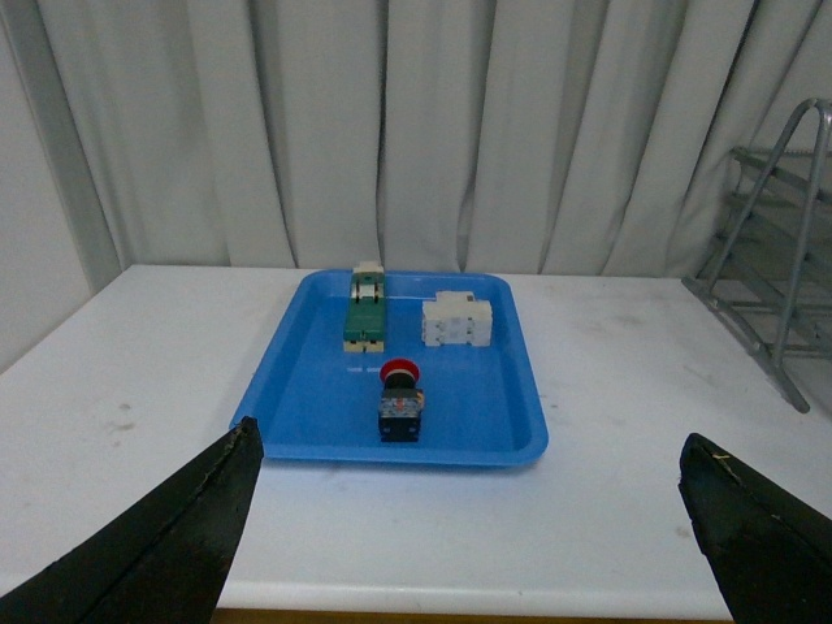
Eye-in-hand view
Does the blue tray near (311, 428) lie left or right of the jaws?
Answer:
left
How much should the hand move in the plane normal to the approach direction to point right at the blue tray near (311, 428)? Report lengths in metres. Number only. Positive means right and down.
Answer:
-0.104, 0.254
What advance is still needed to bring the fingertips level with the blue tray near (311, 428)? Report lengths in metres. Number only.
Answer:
0.284
